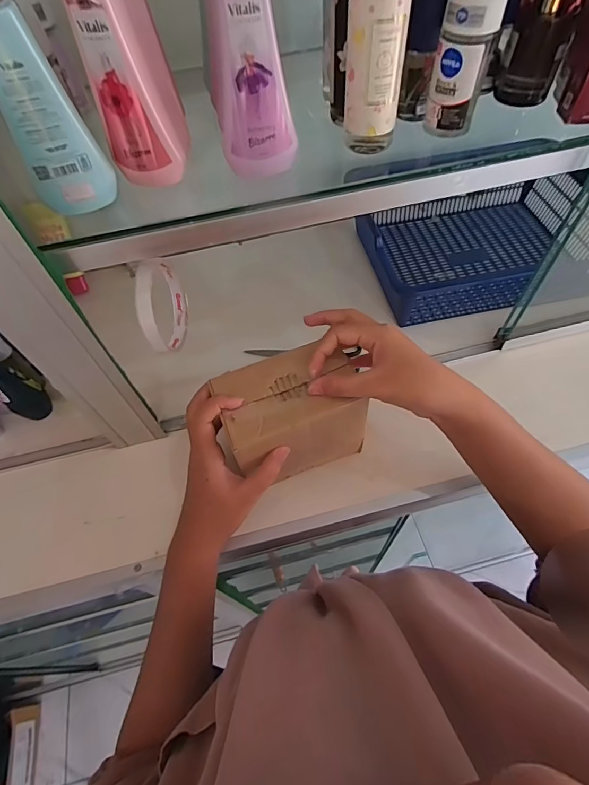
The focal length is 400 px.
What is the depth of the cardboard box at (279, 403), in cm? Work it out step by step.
Endpoints: (224, 451), (367, 400)
True size ≈ 15.6 cm
Size in pixels = √((367 - 224)² + (451 - 400)²) = 152 px
Distance = focal length · true size / size in pixels = 400 · 15.6 / 152 = 41.1 cm
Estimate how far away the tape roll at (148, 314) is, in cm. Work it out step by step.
Endpoints: (153, 259), (169, 351)
True size ≈ 8.4 cm
Size in pixels = √((169 - 153)² + (351 - 259)²) = 93 px
Distance = focal length · true size / size in pixels = 400 · 8.4 / 93 = 36.1 cm
